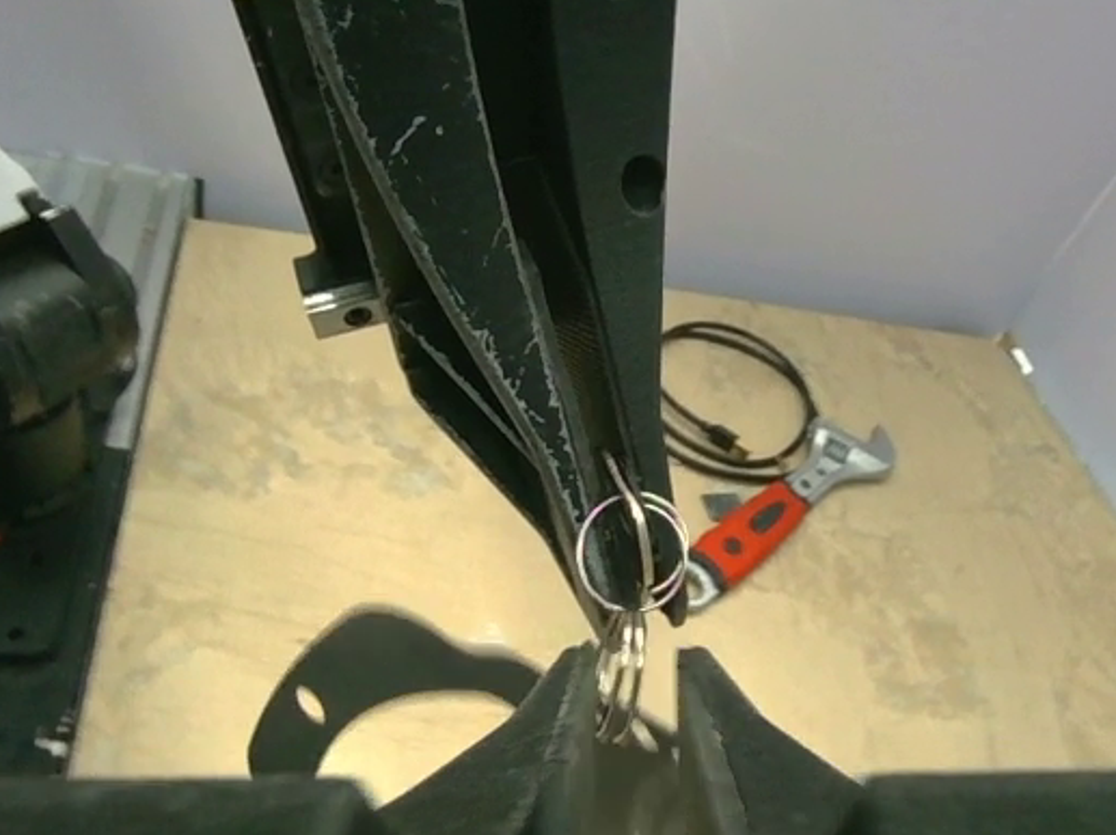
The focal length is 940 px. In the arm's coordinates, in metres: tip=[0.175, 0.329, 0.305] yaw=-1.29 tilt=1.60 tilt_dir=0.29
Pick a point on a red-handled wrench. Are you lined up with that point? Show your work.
Red-handled wrench: at (730, 551)
Spot straight below the gripper: below the image
Offset right in the image ≈ 0.149 m
Offset up in the image ≈ 0.284 m
Image right, in the arm's axes = (cos(yaw), sin(yaw)) = (cos(-1.29), sin(-1.29)) = (0.277, -0.961)
Image up, in the arm's axes = (-sin(yaw), cos(yaw)) = (0.961, 0.277)
Move = offset right * image right + offset up * image up = 0.149 * (0.277, -0.961) + 0.284 * (0.961, 0.277) = (0.314, -0.065) m
New position = tip + move = (0.175, 0.329) + (0.314, -0.065) = (0.489, 0.264) m
Distance to move = sqrt(0.314^2 + (-0.065)^2) = 0.321 m
Lined up (within 0.02 m)? 0.321 >= 0.02, so no
